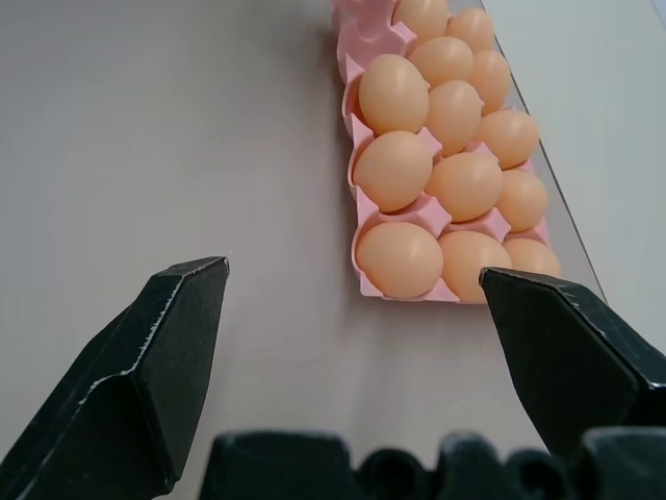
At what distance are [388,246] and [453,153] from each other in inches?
3.57

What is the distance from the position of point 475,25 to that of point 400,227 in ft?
0.642

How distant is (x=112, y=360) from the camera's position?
5.7 cm

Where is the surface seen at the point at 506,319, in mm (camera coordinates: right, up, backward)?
(40, -16, -91)

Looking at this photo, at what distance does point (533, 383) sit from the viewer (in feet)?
0.266

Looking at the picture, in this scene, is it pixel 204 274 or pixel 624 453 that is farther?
pixel 204 274

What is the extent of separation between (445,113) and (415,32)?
82 mm

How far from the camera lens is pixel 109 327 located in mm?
62

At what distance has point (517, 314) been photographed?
0.281 feet

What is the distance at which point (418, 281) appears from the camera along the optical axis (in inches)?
7.56

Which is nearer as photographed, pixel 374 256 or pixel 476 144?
pixel 374 256

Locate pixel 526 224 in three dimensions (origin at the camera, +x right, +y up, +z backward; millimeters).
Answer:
(117, 15, -244)

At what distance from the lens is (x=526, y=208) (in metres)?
0.241

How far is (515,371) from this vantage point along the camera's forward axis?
8.9cm

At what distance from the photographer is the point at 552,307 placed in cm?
7.2

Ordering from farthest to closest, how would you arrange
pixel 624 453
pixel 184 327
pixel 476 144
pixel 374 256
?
pixel 476 144 → pixel 374 256 → pixel 184 327 → pixel 624 453

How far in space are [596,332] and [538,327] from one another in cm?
1.4

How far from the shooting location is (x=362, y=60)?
27.2cm

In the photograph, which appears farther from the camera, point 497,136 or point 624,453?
point 497,136

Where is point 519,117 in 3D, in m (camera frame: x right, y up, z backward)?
(0.123, 0.085, -0.265)

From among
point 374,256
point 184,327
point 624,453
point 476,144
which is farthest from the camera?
point 476,144

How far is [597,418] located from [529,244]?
18.9cm
